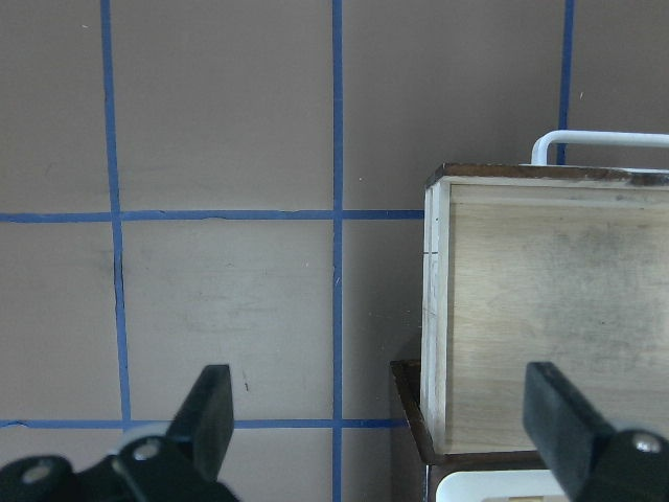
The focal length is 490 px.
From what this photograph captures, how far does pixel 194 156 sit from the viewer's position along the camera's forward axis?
1.709 feet

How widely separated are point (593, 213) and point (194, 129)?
0.398 meters

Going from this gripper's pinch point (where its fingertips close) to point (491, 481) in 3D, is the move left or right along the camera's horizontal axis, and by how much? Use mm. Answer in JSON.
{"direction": "right", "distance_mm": 88}

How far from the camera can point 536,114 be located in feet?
1.706

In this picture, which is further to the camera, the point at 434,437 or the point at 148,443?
the point at 434,437

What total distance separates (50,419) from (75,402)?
1.45 inches

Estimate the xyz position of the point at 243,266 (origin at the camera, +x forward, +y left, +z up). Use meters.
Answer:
(0.535, 0.109, -0.018)

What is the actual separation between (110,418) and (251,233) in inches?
10.50

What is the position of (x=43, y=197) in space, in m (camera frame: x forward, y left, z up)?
(0.523, 0.322, 0.057)

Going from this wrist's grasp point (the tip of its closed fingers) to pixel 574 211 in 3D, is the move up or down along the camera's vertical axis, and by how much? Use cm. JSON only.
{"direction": "up", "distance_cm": 7.2}

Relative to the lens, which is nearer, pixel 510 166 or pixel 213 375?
pixel 213 375

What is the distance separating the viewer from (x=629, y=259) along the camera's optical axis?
0.425 metres

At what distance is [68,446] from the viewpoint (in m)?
0.556

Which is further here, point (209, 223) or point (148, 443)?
point (209, 223)

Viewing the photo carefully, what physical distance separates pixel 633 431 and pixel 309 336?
17.99 inches

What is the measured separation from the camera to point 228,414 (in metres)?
0.140

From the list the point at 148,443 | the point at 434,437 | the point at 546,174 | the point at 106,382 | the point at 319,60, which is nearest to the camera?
the point at 148,443

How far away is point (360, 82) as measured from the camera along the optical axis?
1.687 feet

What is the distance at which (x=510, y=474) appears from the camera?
324 millimetres

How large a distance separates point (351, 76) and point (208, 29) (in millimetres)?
156

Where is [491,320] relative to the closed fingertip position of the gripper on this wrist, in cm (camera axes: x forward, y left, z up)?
(26.2, -11.7, -2.2)

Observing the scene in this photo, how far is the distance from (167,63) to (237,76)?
74 mm

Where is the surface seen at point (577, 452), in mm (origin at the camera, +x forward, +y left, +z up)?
(110, -53, -46)

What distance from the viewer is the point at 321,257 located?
1.754 ft

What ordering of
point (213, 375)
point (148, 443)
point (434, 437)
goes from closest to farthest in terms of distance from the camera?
point (148, 443), point (213, 375), point (434, 437)

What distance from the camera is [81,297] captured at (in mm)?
536

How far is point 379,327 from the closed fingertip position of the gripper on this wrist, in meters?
0.389
